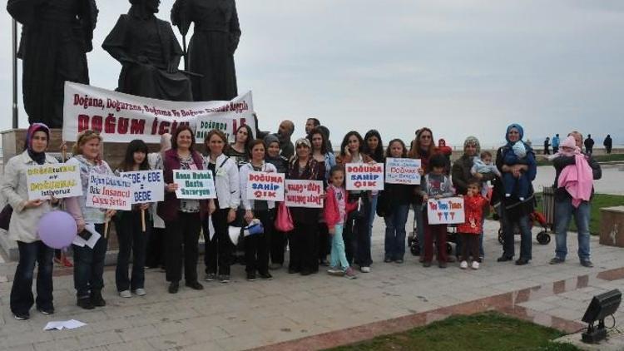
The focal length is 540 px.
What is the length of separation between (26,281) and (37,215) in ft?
2.16

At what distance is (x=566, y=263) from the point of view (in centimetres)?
827

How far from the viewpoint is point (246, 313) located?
5.58 m

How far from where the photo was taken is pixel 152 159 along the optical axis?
657 centimetres

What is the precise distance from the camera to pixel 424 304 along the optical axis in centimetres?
603

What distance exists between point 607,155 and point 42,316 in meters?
44.7

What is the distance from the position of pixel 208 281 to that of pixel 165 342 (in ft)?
7.38

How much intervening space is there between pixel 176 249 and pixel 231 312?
1.23 m

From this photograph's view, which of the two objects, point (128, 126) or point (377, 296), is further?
point (128, 126)

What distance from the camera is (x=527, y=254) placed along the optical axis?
8188 millimetres

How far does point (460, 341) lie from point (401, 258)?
348 cm

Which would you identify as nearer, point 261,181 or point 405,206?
point 261,181

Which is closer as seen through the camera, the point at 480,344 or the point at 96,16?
the point at 480,344

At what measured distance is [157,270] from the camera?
24.8 feet

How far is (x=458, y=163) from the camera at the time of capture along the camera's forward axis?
8.33 metres

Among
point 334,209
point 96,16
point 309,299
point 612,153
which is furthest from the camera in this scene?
point 612,153

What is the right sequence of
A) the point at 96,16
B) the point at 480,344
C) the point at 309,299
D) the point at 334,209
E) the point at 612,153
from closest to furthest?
1. the point at 480,344
2. the point at 309,299
3. the point at 334,209
4. the point at 96,16
5. the point at 612,153

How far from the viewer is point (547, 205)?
1088 centimetres

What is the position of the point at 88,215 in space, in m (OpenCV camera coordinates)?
(-2.37, 0.42, 5.77)

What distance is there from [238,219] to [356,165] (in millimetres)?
1793

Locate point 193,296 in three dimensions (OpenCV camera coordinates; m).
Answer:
(-1.36, 1.39, 6.23)

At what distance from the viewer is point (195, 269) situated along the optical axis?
6621 millimetres

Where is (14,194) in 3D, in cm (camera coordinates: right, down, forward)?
(-288, 18, 527)
